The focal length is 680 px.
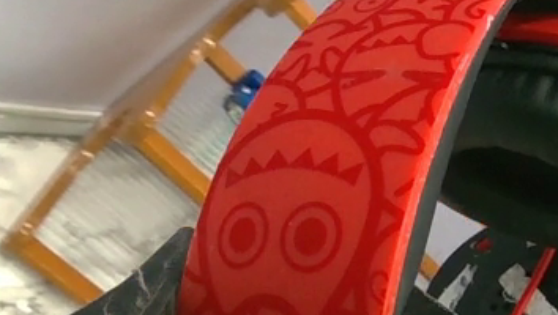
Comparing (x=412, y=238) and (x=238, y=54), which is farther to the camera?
(x=238, y=54)

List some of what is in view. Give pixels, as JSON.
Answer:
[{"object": "red band", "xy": [305, 246]}]

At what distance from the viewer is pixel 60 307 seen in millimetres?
558

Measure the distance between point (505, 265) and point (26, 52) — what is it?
436 mm

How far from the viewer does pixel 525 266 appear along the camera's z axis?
245 millimetres

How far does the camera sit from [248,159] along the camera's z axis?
10.7cm

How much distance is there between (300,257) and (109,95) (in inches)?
23.58

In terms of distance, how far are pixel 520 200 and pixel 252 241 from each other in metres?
0.125

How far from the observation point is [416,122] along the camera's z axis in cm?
9.8

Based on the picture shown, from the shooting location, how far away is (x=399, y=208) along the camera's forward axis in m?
0.092

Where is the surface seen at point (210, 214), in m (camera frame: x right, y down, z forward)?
(-0.011, 0.009, 0.108)

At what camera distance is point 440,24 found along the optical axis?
10.9 centimetres

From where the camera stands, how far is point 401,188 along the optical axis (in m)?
0.093

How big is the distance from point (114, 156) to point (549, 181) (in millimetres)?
522

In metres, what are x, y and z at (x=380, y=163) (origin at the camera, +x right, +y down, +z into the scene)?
(0.014, 0.001, 0.096)

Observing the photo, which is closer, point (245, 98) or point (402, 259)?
point (402, 259)

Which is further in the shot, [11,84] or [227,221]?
[11,84]

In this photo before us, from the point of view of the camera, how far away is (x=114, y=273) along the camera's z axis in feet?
1.981
